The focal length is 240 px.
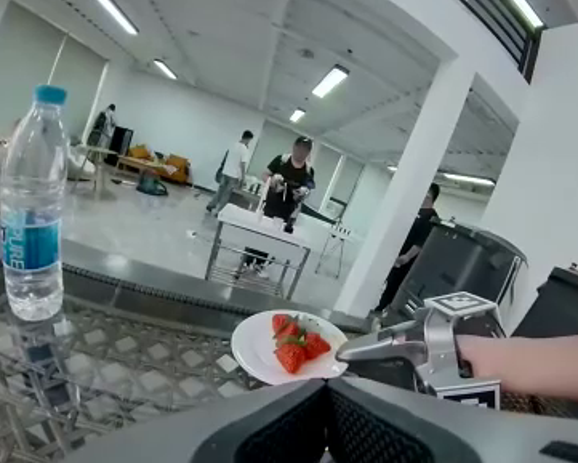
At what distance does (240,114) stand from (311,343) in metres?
5.979

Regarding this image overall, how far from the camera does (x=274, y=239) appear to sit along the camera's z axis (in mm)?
1622

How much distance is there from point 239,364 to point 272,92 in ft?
18.285

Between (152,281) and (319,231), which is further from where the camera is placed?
(319,231)

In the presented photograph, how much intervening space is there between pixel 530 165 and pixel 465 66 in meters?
0.963

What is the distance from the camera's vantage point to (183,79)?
484.8cm

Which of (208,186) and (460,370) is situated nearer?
(460,370)

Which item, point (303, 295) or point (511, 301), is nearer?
point (511, 301)

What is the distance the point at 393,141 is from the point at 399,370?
4.797 meters

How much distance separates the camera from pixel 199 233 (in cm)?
318.2

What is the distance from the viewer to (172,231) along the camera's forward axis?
2924 mm

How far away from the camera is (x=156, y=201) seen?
3866mm

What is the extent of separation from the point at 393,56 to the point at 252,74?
9.184 feet

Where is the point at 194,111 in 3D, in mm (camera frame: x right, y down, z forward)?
(-2168, -2741, 5227)

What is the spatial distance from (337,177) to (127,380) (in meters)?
4.947

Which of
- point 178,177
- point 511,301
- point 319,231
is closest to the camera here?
point 511,301

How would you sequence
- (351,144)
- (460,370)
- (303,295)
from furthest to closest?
(351,144)
(303,295)
(460,370)

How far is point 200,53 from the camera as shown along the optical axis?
147.39 inches

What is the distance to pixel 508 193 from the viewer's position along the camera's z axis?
1.561m

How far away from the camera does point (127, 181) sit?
4235 mm

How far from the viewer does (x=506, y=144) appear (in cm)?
235.3

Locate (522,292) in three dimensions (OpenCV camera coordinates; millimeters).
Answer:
(1638, 389, 1206)

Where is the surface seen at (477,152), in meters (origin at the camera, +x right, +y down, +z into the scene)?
(2.905, -1.331, 3.089)
